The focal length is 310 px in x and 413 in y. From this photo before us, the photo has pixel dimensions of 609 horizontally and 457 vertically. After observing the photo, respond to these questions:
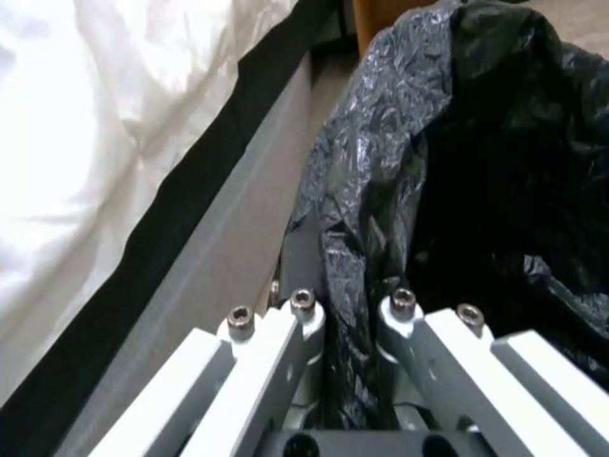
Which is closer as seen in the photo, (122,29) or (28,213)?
(28,213)

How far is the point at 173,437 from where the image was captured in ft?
0.219

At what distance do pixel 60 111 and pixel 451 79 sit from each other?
12.24 inches

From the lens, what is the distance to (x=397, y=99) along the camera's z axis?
12.7 cm

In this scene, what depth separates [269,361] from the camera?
7.7 centimetres

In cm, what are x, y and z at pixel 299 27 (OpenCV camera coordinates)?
(-1.2, -42.5, 86.8)

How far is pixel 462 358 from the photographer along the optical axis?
0.237ft

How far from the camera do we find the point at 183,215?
472 mm

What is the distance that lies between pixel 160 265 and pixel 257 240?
209mm

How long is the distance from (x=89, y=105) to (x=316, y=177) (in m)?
0.274

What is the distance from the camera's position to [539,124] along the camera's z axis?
164mm

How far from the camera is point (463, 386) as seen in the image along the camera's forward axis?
7.1cm

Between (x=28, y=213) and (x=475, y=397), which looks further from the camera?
(x=28, y=213)

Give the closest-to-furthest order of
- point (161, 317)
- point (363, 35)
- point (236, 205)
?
point (161, 317) → point (236, 205) → point (363, 35)

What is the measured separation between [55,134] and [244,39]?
36.1cm

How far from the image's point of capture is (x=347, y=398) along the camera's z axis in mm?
99

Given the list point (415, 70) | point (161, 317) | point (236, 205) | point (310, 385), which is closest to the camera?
point (310, 385)

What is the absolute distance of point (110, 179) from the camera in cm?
31.4

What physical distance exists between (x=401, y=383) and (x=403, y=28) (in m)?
0.110

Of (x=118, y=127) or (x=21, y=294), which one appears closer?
(x=21, y=294)

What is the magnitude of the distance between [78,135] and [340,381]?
30.2 centimetres

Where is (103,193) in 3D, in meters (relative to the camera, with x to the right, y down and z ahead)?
(-0.200, -0.026, 0.307)

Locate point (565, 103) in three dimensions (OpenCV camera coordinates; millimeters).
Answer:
(136, -49, 159)
